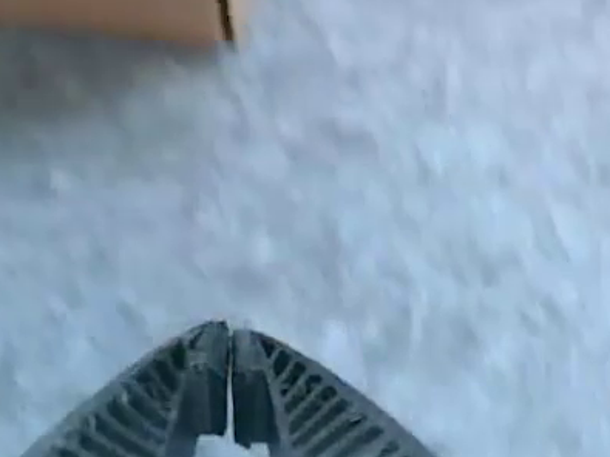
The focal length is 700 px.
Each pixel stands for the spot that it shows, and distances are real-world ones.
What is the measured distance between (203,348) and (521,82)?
0.372 ft

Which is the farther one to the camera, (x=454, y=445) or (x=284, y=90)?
(x=284, y=90)

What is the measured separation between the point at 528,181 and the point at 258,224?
0.218 feet

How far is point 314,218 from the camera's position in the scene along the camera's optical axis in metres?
0.170

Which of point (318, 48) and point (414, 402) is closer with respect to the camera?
point (414, 402)

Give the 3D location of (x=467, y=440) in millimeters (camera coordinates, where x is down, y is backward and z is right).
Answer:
(45, -151, 34)

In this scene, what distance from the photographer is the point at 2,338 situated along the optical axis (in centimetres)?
16.3

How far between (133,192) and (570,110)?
11.2cm

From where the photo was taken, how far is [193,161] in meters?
0.177

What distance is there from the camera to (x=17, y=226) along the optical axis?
0.173 meters

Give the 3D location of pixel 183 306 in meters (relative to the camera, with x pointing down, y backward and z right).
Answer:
(0.018, -0.164, -0.028)

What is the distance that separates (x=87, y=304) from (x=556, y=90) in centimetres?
12.8

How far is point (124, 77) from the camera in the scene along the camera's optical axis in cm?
18.7

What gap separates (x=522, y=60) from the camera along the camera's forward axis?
0.183m

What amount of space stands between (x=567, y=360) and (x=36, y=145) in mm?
139

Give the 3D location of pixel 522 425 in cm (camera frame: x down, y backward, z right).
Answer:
(4.2, -15.2, 4.6)

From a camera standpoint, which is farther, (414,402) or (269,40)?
(269,40)

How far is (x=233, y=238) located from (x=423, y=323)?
0.049 meters

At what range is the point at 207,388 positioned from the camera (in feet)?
0.362

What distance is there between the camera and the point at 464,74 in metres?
0.182

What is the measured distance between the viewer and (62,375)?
160mm
